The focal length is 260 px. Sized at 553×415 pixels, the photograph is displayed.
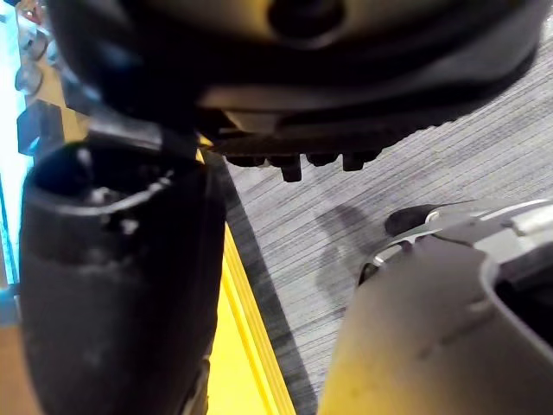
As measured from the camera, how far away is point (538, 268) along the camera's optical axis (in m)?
0.089

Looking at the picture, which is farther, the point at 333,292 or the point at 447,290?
the point at 333,292

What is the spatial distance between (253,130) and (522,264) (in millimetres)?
107

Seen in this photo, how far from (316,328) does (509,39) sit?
67.1 cm

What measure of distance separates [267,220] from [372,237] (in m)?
0.268

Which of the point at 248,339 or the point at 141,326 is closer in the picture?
the point at 141,326

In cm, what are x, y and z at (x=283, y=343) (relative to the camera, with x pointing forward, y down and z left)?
(66.2, 33.4, -0.7)

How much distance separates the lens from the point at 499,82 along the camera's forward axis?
0.057 metres

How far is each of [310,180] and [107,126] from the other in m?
0.622

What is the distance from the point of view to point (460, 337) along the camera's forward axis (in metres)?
0.078

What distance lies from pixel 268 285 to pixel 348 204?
294mm

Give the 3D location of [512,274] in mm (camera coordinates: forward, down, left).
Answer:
(91, 22, -82)

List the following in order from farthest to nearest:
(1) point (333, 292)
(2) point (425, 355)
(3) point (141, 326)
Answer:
1. (1) point (333, 292)
2. (2) point (425, 355)
3. (3) point (141, 326)

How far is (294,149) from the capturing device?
77 millimetres

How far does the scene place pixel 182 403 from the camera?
2.57 inches

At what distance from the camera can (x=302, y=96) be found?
0.052 meters

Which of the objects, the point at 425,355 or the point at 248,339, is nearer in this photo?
the point at 425,355

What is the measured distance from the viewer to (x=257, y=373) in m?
0.484

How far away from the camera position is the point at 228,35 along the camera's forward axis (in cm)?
4.2

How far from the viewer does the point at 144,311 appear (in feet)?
0.147

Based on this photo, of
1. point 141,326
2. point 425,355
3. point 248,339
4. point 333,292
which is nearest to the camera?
point 141,326

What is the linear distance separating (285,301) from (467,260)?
600 millimetres

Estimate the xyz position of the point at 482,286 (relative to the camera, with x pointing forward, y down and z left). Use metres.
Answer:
(0.088, 0.025, -0.069)
